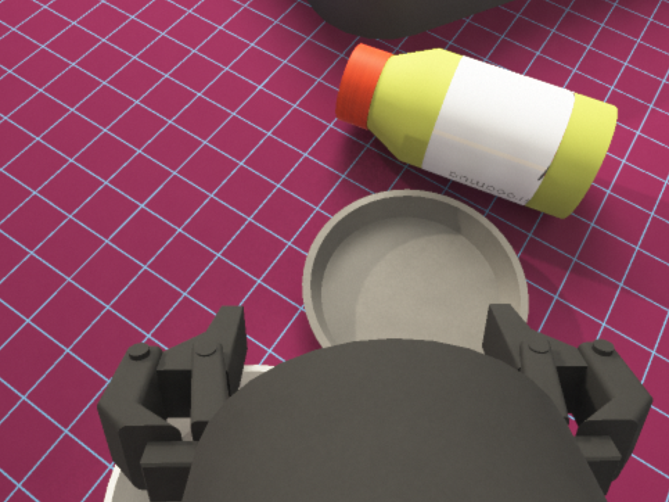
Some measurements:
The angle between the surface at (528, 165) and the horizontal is 61 deg.
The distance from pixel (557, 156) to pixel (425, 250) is 6 centimeters.
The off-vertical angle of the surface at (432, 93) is 61 deg.
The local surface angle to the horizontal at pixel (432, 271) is 0 deg.
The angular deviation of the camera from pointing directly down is 27 deg.
